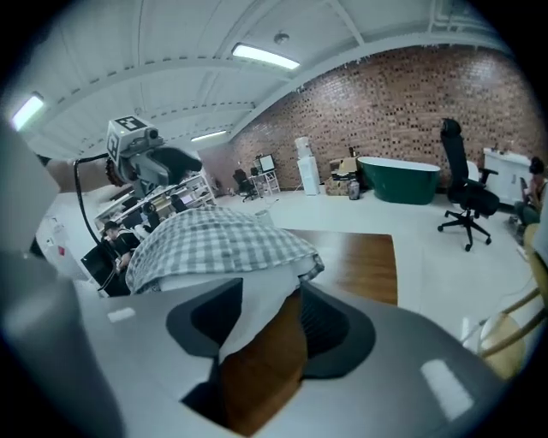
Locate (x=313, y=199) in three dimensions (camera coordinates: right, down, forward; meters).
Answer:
(0.833, -0.366, 2.561)

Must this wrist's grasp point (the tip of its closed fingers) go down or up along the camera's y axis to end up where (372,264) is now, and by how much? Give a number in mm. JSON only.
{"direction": "down", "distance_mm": 48}

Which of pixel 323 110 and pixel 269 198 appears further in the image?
pixel 269 198

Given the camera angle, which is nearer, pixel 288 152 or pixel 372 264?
pixel 372 264

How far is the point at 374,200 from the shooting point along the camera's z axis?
176.8cm

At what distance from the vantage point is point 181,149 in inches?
7.72

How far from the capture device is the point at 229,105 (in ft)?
8.68

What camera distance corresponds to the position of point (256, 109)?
3004 mm

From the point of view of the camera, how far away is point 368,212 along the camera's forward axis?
1.57 m

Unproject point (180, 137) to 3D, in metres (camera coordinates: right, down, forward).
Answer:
(-2.843, -2.468, 3.073)

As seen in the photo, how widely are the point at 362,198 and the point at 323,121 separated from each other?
1.71m

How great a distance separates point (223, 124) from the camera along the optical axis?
3559 mm

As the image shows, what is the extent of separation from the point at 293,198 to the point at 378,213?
1.88 meters

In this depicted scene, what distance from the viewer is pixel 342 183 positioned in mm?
2194

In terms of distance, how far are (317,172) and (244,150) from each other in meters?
2.89

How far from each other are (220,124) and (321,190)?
149.29 inches

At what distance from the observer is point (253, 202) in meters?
3.80

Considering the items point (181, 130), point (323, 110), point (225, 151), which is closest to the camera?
point (323, 110)

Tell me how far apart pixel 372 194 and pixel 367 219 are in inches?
33.69

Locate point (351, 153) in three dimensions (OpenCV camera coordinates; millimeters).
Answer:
(1454, -1190, 2037)

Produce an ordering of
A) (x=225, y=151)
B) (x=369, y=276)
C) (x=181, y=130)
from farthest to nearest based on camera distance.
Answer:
1. (x=225, y=151)
2. (x=181, y=130)
3. (x=369, y=276)

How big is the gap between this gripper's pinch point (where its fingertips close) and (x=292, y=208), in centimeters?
247.1

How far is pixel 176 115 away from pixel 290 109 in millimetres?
2581

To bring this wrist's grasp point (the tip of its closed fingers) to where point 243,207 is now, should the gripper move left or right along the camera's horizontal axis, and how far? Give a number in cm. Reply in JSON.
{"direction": "left", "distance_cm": 83.5}

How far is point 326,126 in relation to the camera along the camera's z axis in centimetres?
216.5

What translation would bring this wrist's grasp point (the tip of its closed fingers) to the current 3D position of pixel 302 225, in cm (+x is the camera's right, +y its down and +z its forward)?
(44.2, 6.2, 176.0)

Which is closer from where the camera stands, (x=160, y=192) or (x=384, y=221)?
(x=384, y=221)
